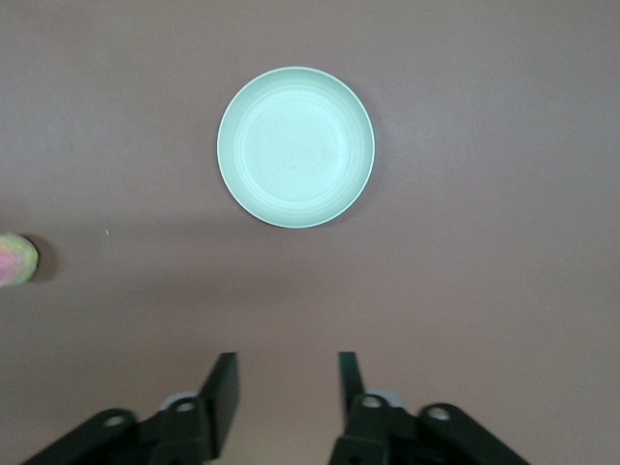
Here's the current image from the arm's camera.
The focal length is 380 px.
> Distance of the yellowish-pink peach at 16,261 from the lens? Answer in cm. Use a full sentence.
Seen from the camera, the yellowish-pink peach at 16,261 lies at a depth of 54.5 centimeters.
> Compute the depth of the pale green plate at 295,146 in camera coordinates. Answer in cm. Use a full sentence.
The camera is separated from the pale green plate at 295,146 by 54.8 centimeters.
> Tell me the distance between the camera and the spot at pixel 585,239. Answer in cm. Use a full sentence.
The camera's distance to the spot at pixel 585,239 comes out to 56.1 centimeters.
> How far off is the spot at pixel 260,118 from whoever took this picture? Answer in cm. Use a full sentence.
Seen from the camera, the spot at pixel 260,118 lies at a depth of 54.2 centimeters.
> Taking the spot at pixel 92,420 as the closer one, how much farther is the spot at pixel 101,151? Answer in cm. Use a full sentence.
Relative to the camera, the spot at pixel 101,151 is deeper than the spot at pixel 92,420 by 45.8 centimeters.
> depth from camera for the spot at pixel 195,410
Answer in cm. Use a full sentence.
The spot at pixel 195,410 sits 11.3 centimeters from the camera.
